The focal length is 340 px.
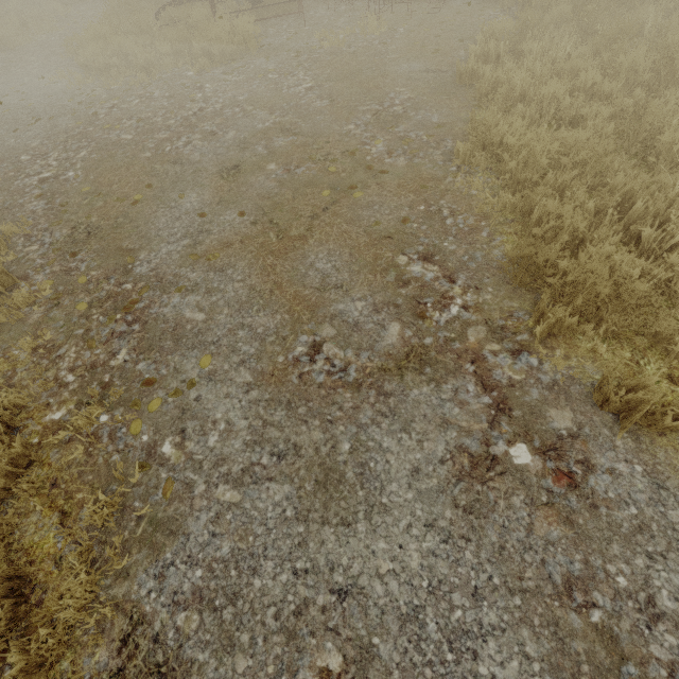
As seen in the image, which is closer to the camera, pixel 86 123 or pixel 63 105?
pixel 86 123

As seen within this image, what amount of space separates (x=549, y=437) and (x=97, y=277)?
5037 mm

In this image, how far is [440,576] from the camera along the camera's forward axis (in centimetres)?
216

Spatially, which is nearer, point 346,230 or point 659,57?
point 346,230

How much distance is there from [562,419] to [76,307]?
4.98 metres

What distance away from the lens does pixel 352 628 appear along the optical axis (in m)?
2.07

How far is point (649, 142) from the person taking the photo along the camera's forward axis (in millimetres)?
4172

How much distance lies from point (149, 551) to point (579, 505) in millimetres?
3012

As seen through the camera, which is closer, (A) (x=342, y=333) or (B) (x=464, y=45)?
(A) (x=342, y=333)

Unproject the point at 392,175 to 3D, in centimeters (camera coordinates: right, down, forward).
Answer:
(73, -227, 470)

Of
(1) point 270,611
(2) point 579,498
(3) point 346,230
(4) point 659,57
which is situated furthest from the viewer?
(4) point 659,57

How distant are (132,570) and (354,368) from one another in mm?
2192

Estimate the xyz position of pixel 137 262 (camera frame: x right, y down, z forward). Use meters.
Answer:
(-2.51, -0.96, 4.22)

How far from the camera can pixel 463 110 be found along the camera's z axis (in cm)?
551

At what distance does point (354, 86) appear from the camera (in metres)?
6.48

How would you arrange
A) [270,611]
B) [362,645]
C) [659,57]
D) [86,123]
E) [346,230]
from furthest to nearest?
1. [86,123]
2. [659,57]
3. [346,230]
4. [270,611]
5. [362,645]

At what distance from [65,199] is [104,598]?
558 centimetres

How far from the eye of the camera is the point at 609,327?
2.91m

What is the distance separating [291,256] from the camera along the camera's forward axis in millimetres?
3996

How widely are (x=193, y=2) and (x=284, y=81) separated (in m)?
6.79

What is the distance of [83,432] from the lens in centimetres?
300

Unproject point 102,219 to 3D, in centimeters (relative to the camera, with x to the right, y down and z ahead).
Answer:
(-339, -172, 485)

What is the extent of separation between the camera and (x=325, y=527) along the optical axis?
93.9 inches
